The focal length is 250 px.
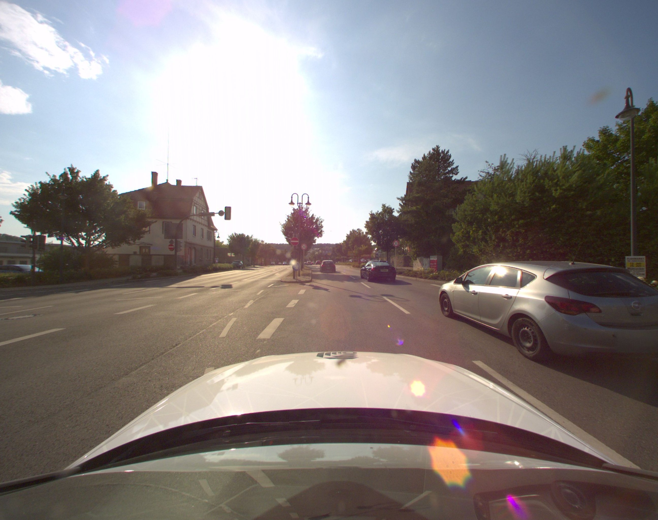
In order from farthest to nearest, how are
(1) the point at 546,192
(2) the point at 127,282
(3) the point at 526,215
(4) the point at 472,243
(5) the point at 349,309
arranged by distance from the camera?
(2) the point at 127,282
(4) the point at 472,243
(3) the point at 526,215
(1) the point at 546,192
(5) the point at 349,309

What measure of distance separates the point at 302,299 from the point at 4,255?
55.7 m

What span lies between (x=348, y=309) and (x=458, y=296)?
9.86 ft

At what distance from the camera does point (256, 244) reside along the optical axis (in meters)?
61.8

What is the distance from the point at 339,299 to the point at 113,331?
637cm

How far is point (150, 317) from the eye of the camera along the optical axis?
660 cm

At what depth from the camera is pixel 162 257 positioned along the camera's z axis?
91.9 feet

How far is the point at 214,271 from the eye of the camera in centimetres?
3221

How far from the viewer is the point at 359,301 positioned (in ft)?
28.4

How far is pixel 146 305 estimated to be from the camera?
8.68m

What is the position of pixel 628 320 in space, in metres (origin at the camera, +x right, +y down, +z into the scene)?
(3.42, 0.71, 2.86)

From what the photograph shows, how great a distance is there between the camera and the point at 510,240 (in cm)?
1393

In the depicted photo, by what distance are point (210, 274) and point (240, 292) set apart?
1968cm

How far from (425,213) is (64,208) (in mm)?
31596

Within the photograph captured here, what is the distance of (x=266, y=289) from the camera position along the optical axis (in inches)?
494

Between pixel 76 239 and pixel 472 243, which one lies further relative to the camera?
pixel 76 239

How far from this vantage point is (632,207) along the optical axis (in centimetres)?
930

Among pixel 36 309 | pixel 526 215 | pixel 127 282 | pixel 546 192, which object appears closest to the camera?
pixel 36 309

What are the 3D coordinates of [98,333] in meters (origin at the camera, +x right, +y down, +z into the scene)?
(-5.02, 1.57, 5.26)

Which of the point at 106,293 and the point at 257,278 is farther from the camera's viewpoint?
the point at 257,278

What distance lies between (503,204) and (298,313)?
506 inches

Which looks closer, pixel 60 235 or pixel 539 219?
pixel 539 219

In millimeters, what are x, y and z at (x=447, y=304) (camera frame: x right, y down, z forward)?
(2964, 1174, 6427)
